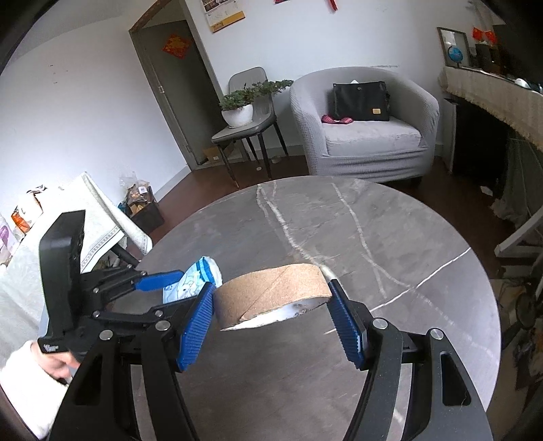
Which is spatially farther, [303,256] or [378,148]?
[378,148]

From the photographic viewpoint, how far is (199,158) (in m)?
2.336

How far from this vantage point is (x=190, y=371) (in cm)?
15.3

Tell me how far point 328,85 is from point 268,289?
4.341ft

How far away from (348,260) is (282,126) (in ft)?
5.183

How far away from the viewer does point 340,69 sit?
966mm

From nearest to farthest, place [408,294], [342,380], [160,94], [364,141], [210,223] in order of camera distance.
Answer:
[342,380] → [408,294] → [210,223] → [364,141] → [160,94]

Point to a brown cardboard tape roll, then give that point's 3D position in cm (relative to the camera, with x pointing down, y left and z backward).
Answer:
(265, 288), at (2.8, 0.2, -9.4)

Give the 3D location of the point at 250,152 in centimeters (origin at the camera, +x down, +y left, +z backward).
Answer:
(-70.8, 18.2, -183.7)

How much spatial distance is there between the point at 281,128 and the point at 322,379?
5.552ft

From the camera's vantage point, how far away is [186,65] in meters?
1.782

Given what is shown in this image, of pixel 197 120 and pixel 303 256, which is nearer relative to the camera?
pixel 303 256

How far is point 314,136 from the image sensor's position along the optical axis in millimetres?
801

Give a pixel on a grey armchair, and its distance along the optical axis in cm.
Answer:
(367,136), 77.9 cm

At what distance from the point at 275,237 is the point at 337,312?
17.0 cm

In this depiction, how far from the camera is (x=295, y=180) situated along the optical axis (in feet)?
1.133

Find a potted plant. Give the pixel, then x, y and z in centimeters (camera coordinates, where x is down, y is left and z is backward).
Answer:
(238, 109), at (-78.2, 21.3, -119.4)

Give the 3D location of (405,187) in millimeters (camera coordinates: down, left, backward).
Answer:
(-237, -767, -992)

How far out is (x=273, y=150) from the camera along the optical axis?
5.639 ft

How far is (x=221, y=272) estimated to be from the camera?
0.791ft
